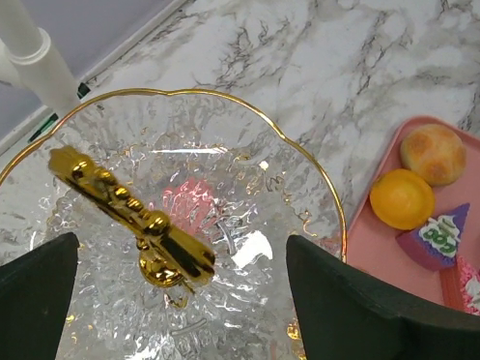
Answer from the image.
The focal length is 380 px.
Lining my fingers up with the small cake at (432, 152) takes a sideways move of 10 inches to the right.
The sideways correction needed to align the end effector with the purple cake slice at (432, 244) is 9 inches to the right.
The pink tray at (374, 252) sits 12 inches from the gripper's fingertips.
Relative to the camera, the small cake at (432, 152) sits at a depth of 15 inches.
